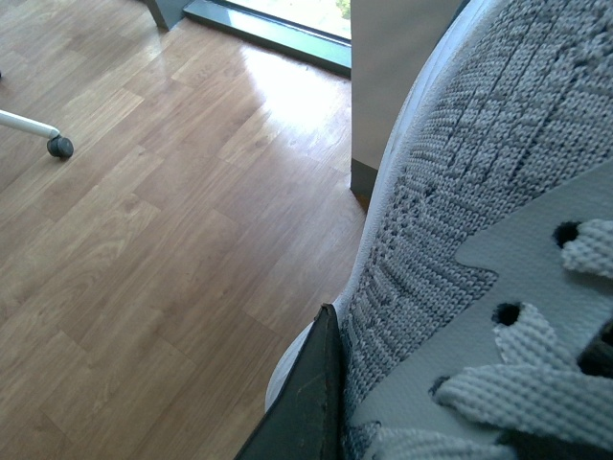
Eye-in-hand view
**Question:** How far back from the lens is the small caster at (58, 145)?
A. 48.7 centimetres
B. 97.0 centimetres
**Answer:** B. 97.0 centimetres

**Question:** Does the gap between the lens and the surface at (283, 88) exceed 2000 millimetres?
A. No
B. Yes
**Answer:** A. No

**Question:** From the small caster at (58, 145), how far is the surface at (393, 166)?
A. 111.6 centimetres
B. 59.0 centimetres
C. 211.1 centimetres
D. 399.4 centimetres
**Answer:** A. 111.6 centimetres

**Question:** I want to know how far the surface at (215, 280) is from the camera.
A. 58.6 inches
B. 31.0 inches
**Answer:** B. 31.0 inches

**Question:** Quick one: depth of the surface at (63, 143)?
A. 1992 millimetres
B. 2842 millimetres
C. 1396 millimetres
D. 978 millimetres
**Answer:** D. 978 millimetres

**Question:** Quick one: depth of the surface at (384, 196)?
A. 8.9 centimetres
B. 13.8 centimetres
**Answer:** A. 8.9 centimetres

